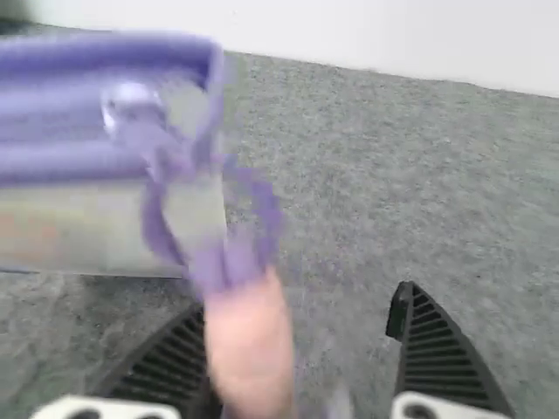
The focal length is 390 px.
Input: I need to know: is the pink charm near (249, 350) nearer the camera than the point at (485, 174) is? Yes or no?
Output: Yes
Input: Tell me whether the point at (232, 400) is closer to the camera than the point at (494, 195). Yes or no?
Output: Yes
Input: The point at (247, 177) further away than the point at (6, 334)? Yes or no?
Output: Yes
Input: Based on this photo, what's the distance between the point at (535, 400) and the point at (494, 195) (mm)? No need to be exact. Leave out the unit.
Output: 161
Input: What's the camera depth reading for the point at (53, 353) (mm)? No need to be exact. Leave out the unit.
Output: 232
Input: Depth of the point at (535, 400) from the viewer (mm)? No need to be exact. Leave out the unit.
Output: 224
